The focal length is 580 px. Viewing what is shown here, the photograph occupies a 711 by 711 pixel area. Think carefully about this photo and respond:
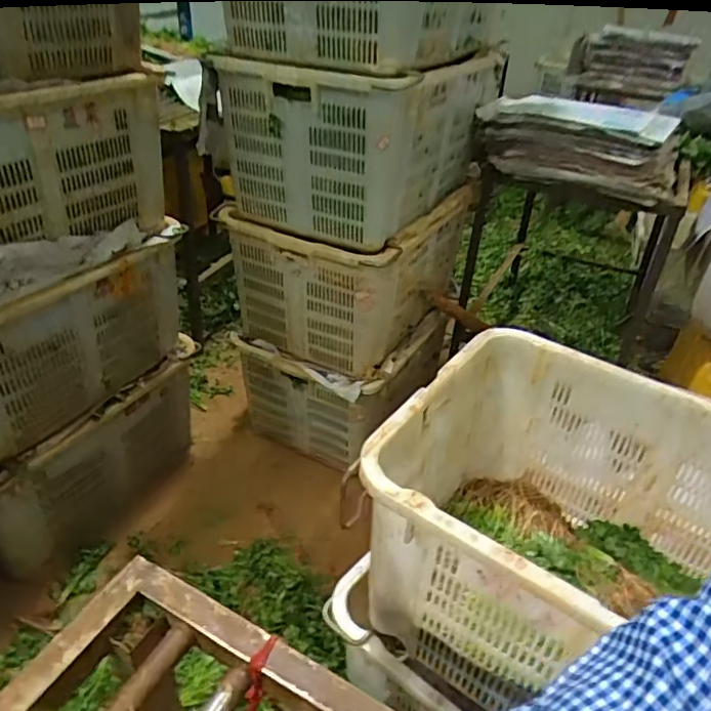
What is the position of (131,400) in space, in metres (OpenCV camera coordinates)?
(-0.542, 0.108, 1.406)

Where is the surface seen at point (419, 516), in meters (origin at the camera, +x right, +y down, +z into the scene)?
(0.073, 0.184, 0.663)

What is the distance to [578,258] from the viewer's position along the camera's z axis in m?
2.755

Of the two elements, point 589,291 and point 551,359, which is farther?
point 589,291

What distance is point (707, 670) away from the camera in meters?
0.300

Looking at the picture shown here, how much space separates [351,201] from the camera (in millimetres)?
1206

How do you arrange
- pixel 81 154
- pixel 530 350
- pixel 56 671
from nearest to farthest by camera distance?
pixel 56 671, pixel 530 350, pixel 81 154

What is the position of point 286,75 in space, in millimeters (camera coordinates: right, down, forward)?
(-133, -538, 1115)

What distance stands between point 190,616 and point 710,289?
1.451 metres

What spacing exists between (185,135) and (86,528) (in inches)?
43.83

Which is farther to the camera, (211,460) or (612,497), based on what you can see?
(211,460)

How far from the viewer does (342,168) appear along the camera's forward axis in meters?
1.200

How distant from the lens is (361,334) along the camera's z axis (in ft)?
4.702

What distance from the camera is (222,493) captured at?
5.237 feet

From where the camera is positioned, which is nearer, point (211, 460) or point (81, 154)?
point (81, 154)

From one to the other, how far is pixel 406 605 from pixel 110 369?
2.876ft

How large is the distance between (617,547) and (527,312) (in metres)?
1.579

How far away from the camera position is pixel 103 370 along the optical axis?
1.318 meters

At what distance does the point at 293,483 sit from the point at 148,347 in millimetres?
562

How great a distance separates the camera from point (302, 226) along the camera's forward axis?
1.300 m

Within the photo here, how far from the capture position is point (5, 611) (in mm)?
1288

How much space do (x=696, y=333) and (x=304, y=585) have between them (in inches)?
53.91

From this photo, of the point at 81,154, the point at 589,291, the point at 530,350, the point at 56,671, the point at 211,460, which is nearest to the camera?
the point at 56,671
